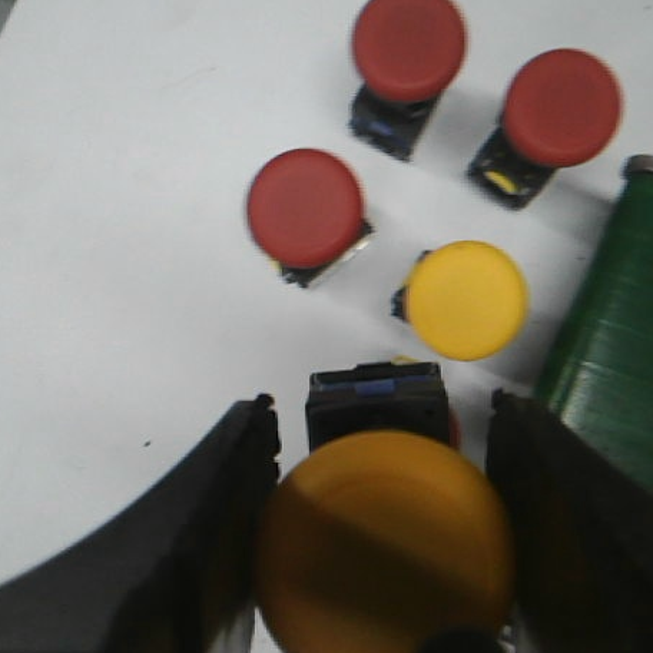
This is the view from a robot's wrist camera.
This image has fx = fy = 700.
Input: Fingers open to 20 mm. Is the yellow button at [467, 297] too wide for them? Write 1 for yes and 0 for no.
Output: 1
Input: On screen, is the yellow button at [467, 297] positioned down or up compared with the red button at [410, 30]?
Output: down
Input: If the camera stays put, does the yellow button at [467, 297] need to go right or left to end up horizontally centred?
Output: left
